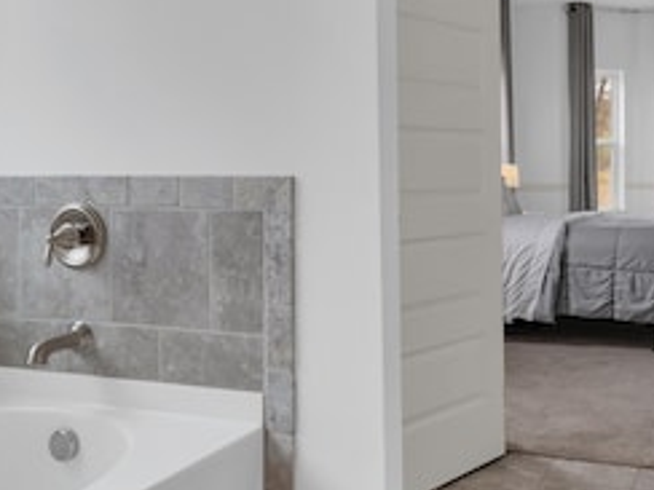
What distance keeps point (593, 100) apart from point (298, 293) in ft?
20.2

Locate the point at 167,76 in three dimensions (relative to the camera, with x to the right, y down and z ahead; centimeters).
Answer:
(-40, -43, 223)

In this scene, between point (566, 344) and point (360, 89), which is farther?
point (566, 344)

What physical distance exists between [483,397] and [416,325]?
0.49 m

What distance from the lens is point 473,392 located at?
3.06m

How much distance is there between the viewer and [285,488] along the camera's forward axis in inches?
85.1

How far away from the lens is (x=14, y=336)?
2503mm

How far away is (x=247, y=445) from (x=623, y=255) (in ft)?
10.7

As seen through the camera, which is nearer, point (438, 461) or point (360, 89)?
point (360, 89)

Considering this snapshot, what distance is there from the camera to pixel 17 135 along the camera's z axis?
2.45m

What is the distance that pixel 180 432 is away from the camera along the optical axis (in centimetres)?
211

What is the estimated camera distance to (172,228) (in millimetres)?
2250

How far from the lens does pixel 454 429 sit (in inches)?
117

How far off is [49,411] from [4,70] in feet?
3.04

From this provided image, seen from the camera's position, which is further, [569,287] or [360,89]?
[569,287]

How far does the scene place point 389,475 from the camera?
2090 millimetres

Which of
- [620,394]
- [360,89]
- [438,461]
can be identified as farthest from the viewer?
[620,394]

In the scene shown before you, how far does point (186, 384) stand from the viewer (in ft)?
7.42

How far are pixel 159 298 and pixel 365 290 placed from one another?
57 centimetres

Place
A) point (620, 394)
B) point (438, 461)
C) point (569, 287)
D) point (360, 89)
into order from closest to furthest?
point (360, 89) → point (438, 461) → point (620, 394) → point (569, 287)

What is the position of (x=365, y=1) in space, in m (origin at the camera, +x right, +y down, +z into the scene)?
(0.09, -0.57, 1.98)

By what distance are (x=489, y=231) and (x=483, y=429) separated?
706 mm

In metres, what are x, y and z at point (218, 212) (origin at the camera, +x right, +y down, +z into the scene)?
(-0.26, -0.08, 2.19)
